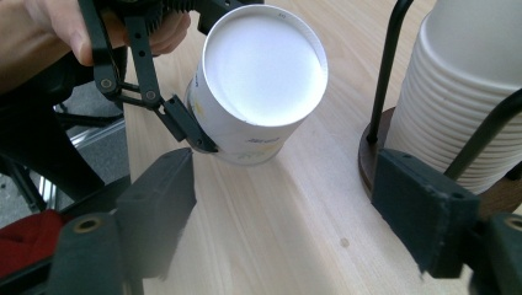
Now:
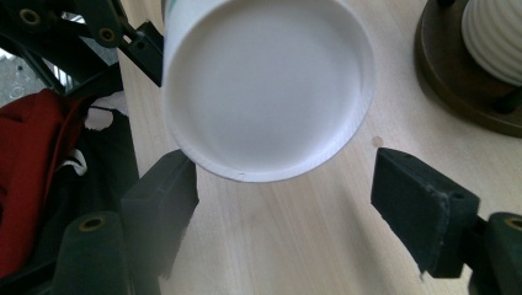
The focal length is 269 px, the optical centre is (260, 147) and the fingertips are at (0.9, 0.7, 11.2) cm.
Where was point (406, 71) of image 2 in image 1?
[357, 187]
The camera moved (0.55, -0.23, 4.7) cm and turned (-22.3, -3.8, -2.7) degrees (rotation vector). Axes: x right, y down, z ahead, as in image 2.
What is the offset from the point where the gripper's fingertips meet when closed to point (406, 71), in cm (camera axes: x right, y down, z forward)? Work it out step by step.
Same point in image 1: (357, 187)
Lens distortion: small
With the camera's turn undone = (357, 187) rotated by (22.3, 3.8, 2.7) degrees = (380, 86)
Parallax in x = 380 - 406 = -26 px
Pixels from centre = 380 - 260 = 120 px
Depth = (focal length * move right - pixels from centre * move ahead) / parallax = (269 * 0.55 - 120 * 4.7) / (-26) = (147.95 - 564) / (-26) = -416.05 / (-26) = 16.0 cm
Right of the camera = (x - centre x) * depth / focal length = (406 - 260) * 16.0 / 269 = 8.7 cm
Down from the camera = (y - centre y) * depth / focal length = (71 - 147) * 16.0 / 269 = -4.5 cm
Offset = (right, down, depth) - fingertips = (8.7, -4.5, 16.0) - (0.9, 0.7, 11.2) = (7.8, -5.2, 4.8) cm
Between the fingers? no
